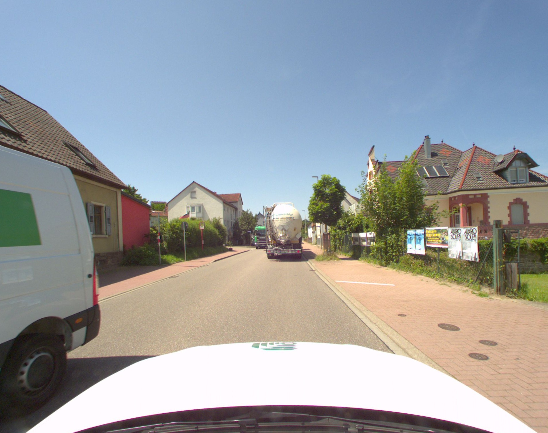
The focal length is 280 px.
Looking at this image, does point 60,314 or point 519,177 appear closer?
point 60,314

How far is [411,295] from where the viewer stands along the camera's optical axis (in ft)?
21.5

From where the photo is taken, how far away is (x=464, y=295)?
626 centimetres

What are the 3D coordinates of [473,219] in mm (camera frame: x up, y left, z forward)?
(-402, -21765, 30573)

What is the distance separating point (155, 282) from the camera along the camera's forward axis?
35.3 feet

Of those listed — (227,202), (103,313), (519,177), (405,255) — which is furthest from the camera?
(227,202)

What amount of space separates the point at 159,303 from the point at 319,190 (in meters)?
12.0

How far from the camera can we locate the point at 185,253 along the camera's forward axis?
63.4ft

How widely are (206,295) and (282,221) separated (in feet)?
35.3

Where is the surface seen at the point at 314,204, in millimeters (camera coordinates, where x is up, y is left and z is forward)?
(680, -2474, 17340)

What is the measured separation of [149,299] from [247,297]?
103 inches

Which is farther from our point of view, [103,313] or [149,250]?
[149,250]

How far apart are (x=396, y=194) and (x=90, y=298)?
38.4ft

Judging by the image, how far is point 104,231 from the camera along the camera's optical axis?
3686 mm

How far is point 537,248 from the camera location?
72.7 feet

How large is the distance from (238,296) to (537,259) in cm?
2673

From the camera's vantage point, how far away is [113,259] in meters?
3.74

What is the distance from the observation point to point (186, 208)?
51137 mm

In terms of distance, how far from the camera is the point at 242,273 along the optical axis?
12067 millimetres

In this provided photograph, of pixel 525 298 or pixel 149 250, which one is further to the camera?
pixel 149 250

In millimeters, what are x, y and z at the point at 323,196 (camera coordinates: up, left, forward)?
(1138, -2959, 16744)

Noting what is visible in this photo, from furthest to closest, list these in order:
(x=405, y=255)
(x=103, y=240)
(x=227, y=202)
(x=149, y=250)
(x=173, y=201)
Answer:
(x=227, y=202), (x=173, y=201), (x=149, y=250), (x=405, y=255), (x=103, y=240)

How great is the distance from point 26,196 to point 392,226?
483 inches
